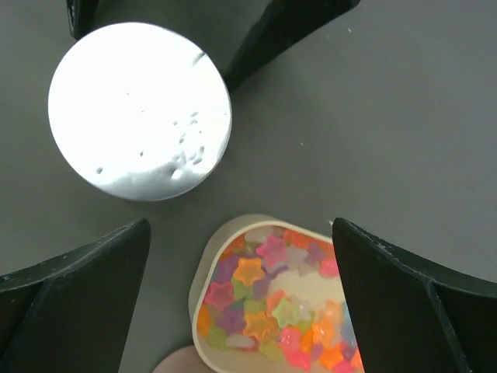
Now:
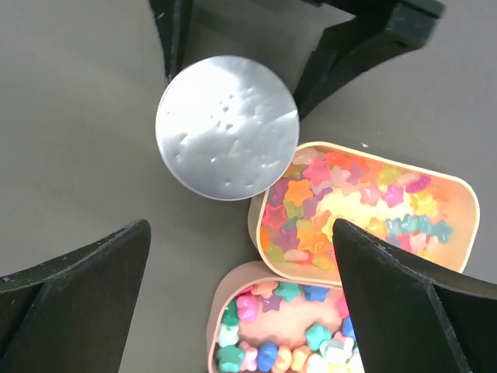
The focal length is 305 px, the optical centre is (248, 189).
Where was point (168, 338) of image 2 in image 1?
out of view
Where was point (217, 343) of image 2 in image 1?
out of view
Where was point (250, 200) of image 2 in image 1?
[195, 271]
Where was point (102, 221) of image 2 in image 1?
hidden
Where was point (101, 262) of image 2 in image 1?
on the gripper
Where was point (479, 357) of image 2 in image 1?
on the gripper
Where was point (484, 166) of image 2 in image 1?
[445, 252]
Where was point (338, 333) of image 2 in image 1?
out of view
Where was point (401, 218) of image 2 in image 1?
hidden
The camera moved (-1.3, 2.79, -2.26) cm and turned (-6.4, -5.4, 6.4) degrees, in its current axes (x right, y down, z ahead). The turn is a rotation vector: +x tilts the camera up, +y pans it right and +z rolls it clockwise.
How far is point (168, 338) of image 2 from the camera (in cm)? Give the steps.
Match in image 1: out of view, so can't triangulate
Depth by eye: about 25.2 cm
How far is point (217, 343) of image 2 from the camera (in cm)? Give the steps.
Match in image 1: out of view, so can't triangulate
Depth by eye: about 24.9 cm
